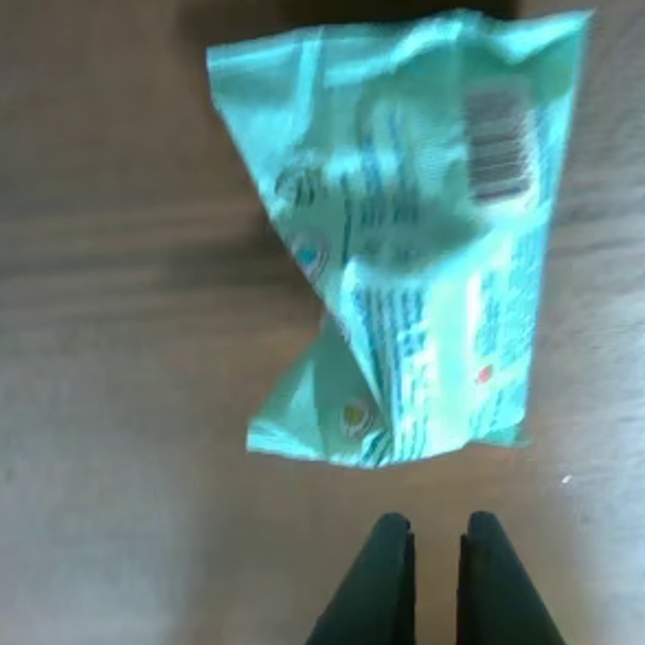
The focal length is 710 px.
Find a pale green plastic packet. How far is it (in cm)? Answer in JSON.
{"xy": [400, 121], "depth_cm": 15.1}
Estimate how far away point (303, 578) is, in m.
0.297
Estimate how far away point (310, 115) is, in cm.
15.6
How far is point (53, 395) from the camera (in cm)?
23.5
